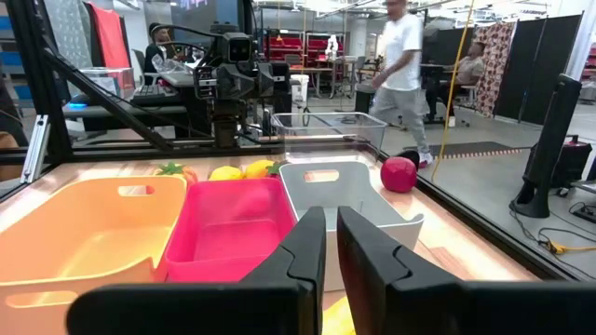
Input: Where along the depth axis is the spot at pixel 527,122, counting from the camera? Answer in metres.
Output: 5.198
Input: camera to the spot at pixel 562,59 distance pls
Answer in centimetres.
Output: 463.5
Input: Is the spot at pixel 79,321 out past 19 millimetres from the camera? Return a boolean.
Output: True
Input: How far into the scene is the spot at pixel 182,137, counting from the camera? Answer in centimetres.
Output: 93.8
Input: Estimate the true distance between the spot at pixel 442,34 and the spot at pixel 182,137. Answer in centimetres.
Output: 469.3
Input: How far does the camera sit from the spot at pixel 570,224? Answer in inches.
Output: 84.2
